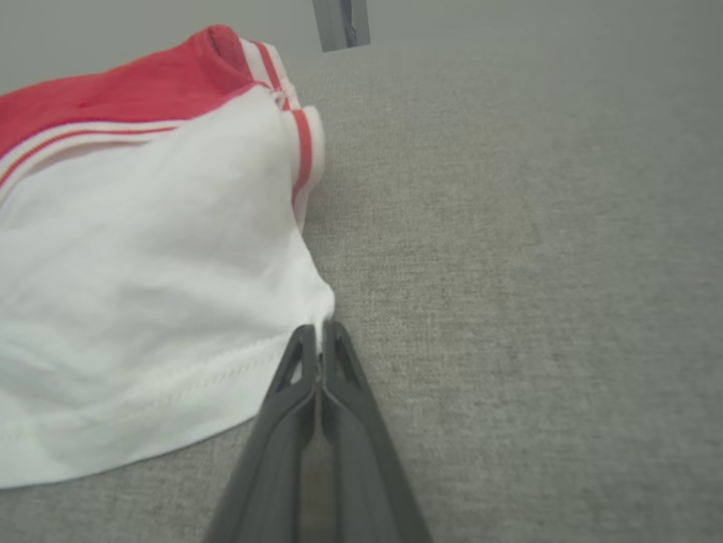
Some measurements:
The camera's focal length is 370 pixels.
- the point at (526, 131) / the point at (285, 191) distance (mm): 101
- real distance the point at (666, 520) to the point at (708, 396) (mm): 29
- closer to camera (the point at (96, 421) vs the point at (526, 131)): point at (96, 421)
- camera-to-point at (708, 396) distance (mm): 84
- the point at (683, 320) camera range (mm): 96
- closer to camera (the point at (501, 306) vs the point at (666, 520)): point at (666, 520)
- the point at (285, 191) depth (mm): 101
